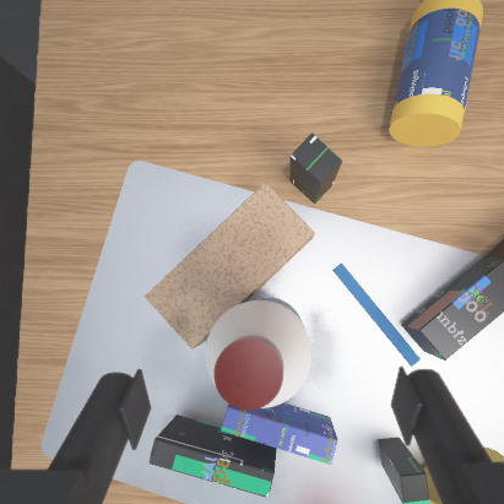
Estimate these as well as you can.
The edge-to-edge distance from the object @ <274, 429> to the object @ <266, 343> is 2.5 cm.
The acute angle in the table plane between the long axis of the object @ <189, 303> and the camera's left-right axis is 43 deg.
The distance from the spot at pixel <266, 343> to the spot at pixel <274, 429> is 13.1 cm.
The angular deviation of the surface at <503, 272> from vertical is 90 deg.
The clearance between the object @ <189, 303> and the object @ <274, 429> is 5.0 cm.
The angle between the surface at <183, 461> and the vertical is 90 deg.
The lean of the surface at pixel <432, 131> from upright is 0 deg.
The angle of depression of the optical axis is 81 deg.
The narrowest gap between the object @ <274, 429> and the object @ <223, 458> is 1.6 cm.
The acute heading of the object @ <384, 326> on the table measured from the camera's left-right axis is 52 deg.
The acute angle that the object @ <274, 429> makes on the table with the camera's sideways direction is 16 deg.
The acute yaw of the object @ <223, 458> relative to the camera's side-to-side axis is 14 deg.
